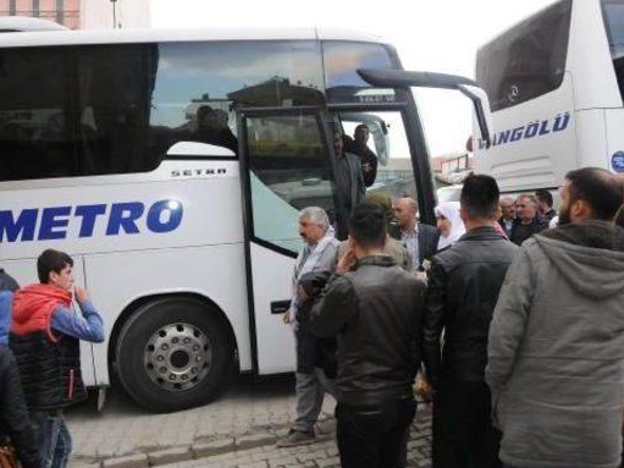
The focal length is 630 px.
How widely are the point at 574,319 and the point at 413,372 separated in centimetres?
87

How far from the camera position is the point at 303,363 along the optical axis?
4642 millimetres

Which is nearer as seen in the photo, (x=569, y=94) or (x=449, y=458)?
(x=449, y=458)

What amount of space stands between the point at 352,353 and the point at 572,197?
3.79ft

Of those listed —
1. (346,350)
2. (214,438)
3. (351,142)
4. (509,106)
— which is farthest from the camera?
(509,106)

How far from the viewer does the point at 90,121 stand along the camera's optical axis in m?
5.54

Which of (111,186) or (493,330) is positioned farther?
(111,186)

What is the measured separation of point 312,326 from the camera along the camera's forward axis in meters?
2.91

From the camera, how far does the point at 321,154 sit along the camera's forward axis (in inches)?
227

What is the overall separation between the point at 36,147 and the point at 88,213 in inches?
28.7

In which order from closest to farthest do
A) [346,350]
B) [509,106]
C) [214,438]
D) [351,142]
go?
[346,350], [214,438], [351,142], [509,106]

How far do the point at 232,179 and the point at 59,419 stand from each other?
2.68m

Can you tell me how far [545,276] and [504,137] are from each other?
6.29 m

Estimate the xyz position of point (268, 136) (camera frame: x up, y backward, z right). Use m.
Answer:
(0.88, -5.68, -0.39)

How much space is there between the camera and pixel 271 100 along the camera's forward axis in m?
5.77

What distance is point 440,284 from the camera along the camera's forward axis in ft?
9.52

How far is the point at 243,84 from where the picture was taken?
574 cm

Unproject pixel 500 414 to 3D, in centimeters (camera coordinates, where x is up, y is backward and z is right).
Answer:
(-73, -257, 75)

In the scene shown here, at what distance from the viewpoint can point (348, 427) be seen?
2.94 meters

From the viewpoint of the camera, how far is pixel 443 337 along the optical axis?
10.1 ft

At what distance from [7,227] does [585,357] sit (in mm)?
4681

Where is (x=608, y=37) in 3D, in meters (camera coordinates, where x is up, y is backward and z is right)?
(2.08, -6.80, 3.14)

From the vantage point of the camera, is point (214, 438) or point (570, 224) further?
point (214, 438)
